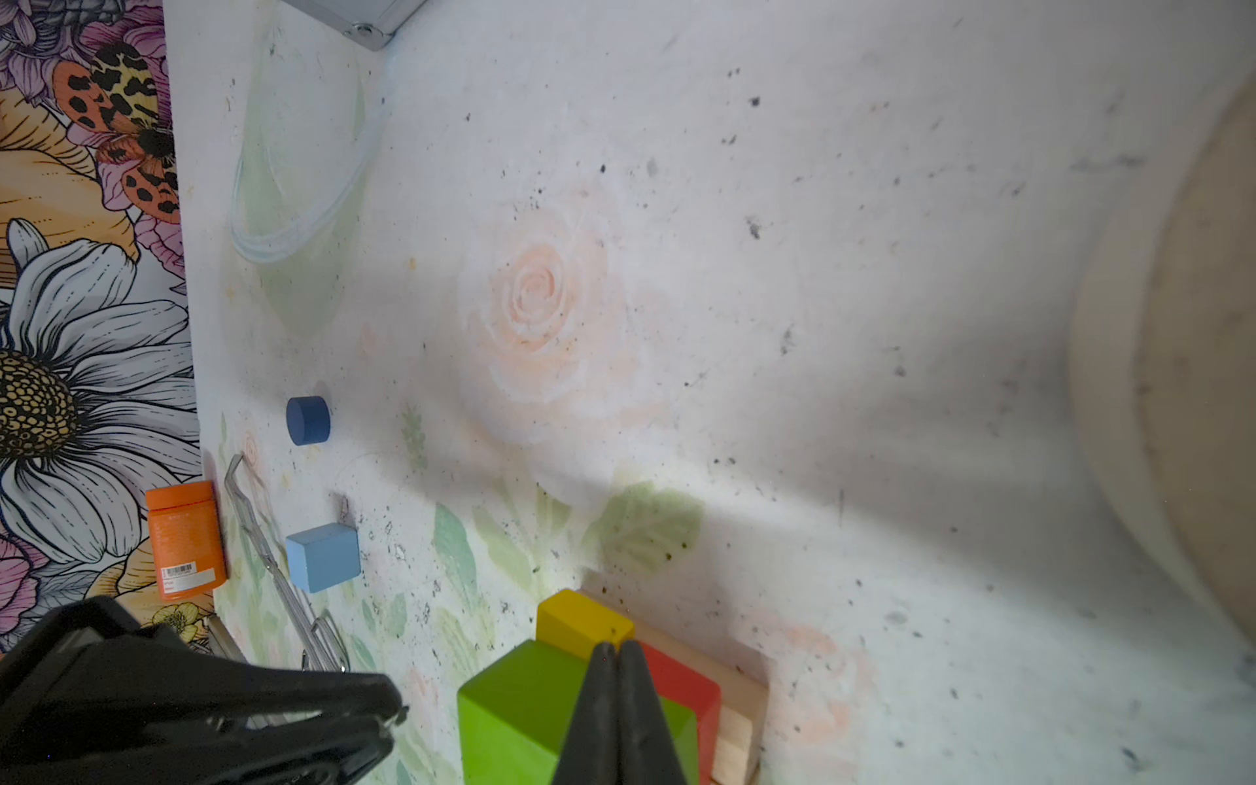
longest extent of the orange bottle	11.0 cm
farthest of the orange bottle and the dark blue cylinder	the orange bottle
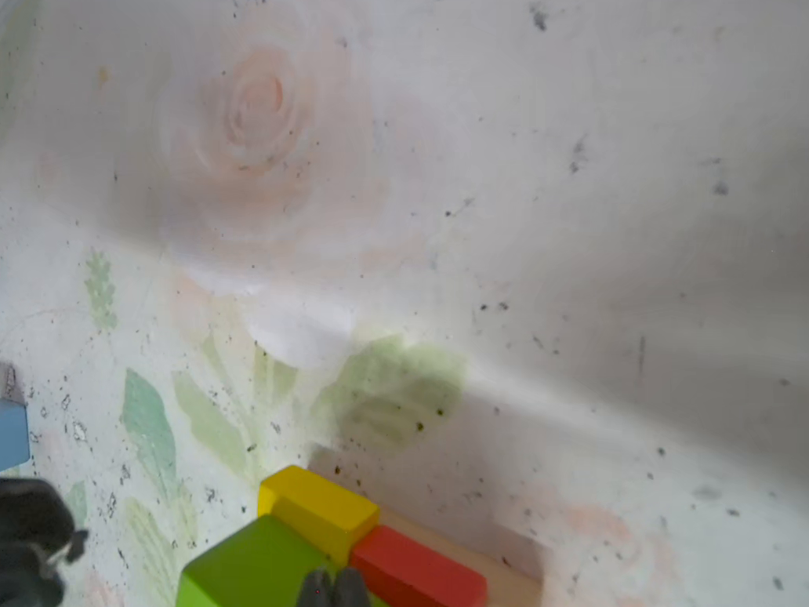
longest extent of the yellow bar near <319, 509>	3.1 cm
